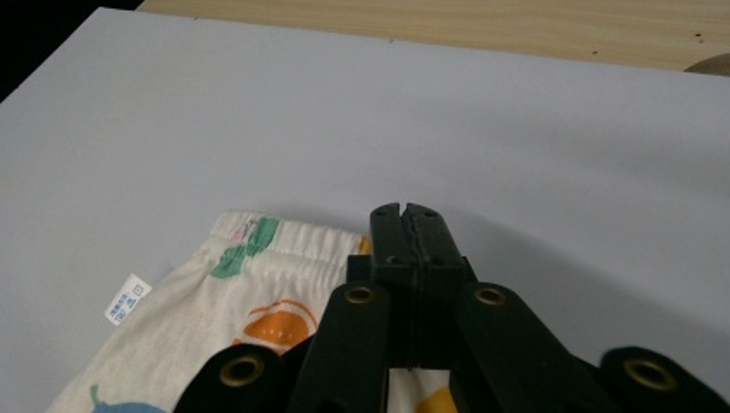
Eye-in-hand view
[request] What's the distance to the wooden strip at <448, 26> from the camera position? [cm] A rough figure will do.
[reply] 22 cm
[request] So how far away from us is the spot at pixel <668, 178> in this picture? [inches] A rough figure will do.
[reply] 5 in
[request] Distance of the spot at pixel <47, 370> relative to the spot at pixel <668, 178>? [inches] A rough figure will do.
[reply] 10 in
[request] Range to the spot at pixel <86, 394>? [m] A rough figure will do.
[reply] 0.13 m
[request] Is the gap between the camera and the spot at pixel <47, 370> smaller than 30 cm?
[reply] Yes
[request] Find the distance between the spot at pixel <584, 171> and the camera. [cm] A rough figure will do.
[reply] 13 cm
